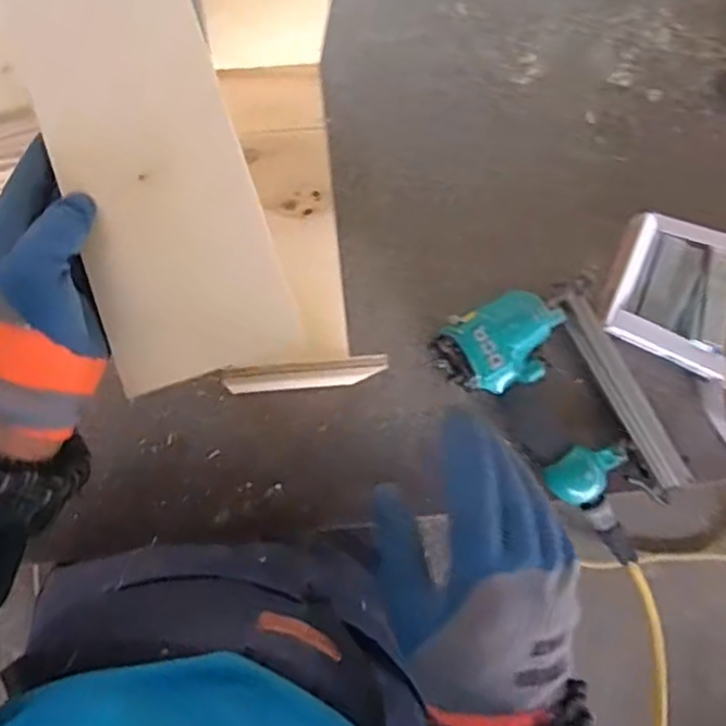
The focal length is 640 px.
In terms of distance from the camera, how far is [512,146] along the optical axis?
696 mm

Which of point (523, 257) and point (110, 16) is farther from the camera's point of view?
point (523, 257)

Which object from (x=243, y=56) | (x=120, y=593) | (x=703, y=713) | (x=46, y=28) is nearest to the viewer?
(x=46, y=28)

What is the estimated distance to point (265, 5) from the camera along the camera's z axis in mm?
527

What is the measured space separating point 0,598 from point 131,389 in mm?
155

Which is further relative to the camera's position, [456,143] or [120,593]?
[456,143]

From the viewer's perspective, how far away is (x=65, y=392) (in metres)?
0.358

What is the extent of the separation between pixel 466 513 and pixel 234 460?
319mm

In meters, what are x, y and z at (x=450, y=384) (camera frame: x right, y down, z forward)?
(0.078, 0.016, 0.669)

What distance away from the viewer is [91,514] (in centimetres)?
61.3

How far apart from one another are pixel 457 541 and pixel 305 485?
0.308 m

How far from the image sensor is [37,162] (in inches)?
13.97

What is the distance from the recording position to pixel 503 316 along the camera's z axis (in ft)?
2.046

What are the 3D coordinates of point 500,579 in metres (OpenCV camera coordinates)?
(0.063, 0.103, 0.356)

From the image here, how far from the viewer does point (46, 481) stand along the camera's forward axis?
34.4 centimetres

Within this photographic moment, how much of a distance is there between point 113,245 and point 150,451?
0.306m

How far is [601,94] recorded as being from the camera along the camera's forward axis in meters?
0.714

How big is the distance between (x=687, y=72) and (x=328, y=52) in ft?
1.270

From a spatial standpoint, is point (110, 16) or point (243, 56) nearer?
point (110, 16)

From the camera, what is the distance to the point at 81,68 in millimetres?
347

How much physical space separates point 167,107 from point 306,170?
29.2 centimetres

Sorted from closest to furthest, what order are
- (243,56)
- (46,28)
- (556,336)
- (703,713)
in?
(46,28) → (243,56) → (556,336) → (703,713)

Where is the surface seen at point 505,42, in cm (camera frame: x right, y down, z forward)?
(15.1, -35.1, 69.4)
